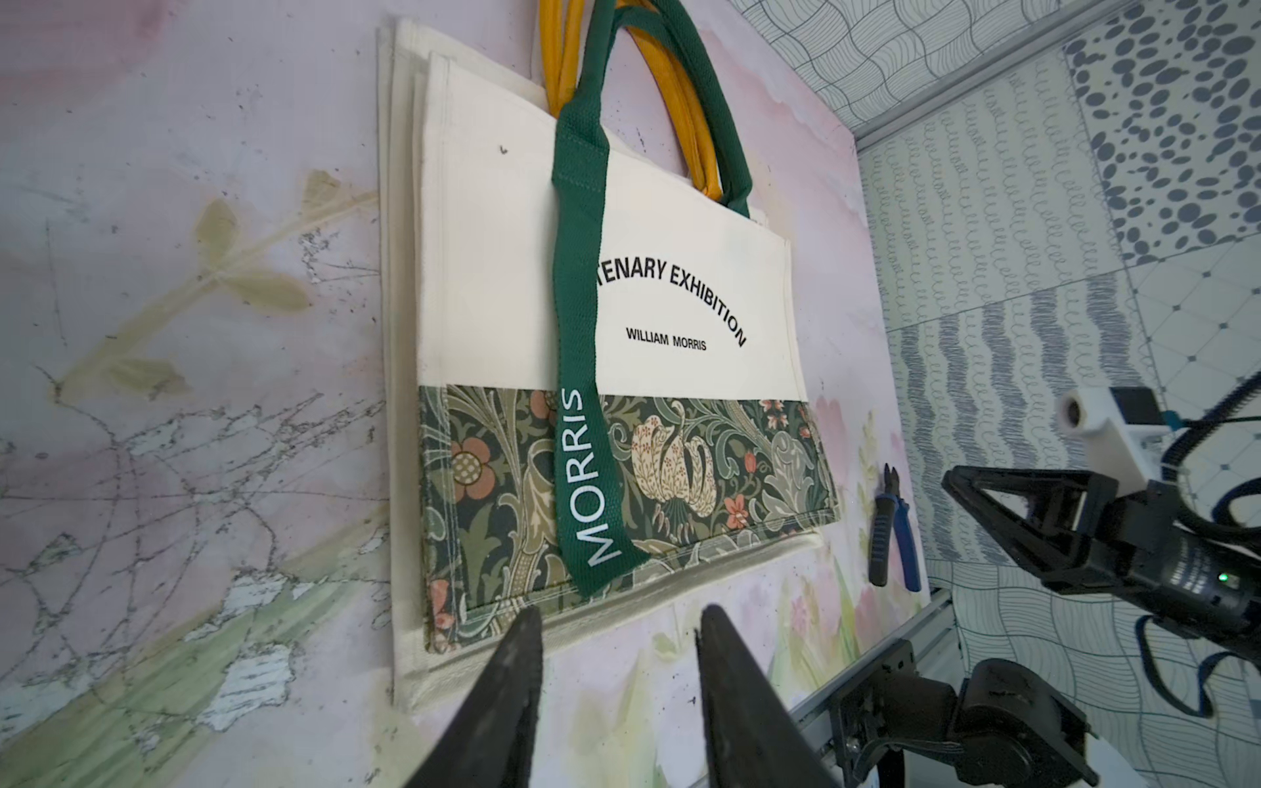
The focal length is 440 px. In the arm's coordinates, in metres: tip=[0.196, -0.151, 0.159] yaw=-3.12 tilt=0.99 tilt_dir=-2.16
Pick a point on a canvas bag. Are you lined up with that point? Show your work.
Canvas bag: pixel (506, 274)
Going straight down, the gripper lands at: (446, 584)
Offset right in the image: about 0.019 m
Offset up in the image: about 0.135 m
Image right, in the arm's axes = (cos(yaw), sin(yaw)) = (cos(-3.12), sin(-3.12)) = (-1.000, -0.022)
Image up, in the arm's axes = (-sin(yaw), cos(yaw)) = (0.022, -1.000)
Move = offset right * image right + offset up * image up = 0.019 * (-1.000, -0.022) + 0.135 * (0.022, -1.000) = (-0.016, -0.135) m
Goal = tip + move = (0.196, -0.151) + (-0.016, -0.135) = (0.180, -0.286) m
Distance to move = sqrt((-0.016)^2 + (-0.135)^2) = 0.136 m
Lined up (within 0.02 m)? 0.136 >= 0.02, so no
